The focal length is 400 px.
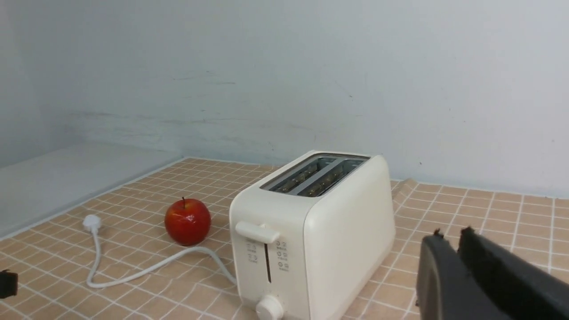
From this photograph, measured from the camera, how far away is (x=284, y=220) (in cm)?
43.0

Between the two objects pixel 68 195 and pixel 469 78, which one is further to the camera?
pixel 68 195

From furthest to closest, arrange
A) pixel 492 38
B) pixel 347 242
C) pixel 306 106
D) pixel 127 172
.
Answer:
pixel 127 172 > pixel 306 106 > pixel 492 38 > pixel 347 242

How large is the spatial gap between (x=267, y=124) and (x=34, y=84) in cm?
119.9

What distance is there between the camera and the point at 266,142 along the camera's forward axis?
1.102m

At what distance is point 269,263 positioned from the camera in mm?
455

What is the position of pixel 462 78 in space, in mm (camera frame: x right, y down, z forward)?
(323, -170, 773)

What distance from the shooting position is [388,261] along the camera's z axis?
60.9 cm

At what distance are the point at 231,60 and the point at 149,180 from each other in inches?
15.68

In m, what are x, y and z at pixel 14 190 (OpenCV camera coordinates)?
(-0.785, 0.064, 1.137)

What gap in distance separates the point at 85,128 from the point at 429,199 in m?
1.358

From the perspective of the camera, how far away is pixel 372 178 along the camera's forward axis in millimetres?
517

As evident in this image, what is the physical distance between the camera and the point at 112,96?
1.411 metres

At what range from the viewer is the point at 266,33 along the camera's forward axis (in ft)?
3.209

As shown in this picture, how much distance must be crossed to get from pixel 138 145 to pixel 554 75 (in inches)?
48.90

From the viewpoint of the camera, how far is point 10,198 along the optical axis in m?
1.072

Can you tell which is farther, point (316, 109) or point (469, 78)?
point (316, 109)

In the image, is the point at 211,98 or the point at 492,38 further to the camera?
the point at 211,98

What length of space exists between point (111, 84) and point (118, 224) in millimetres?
716

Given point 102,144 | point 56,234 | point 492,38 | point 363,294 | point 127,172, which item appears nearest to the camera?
point 363,294

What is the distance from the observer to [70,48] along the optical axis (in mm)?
1447

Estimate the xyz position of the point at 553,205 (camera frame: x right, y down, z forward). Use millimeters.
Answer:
(455, 66, 707)

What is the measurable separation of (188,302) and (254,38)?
66.9cm
